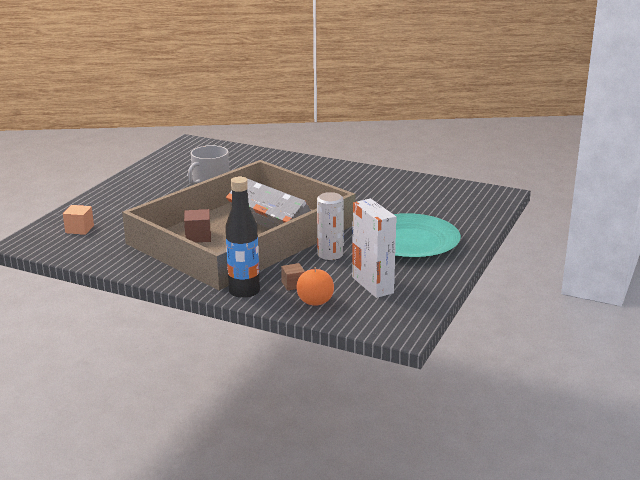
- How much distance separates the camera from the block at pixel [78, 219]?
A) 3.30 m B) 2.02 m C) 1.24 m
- B) 2.02 m
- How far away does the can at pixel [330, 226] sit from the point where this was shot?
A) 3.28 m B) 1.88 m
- B) 1.88 m
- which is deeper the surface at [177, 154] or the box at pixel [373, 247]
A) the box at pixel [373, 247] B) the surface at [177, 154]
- B) the surface at [177, 154]
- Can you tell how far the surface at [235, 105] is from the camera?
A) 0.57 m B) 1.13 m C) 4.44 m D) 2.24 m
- C) 4.44 m
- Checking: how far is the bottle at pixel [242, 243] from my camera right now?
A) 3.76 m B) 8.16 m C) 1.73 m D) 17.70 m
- C) 1.73 m
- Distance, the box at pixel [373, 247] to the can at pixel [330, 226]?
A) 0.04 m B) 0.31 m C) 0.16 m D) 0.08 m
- C) 0.16 m
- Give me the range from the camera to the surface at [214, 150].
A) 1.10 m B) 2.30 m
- B) 2.30 m
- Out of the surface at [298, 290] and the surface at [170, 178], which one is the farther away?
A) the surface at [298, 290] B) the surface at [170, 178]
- B) the surface at [170, 178]
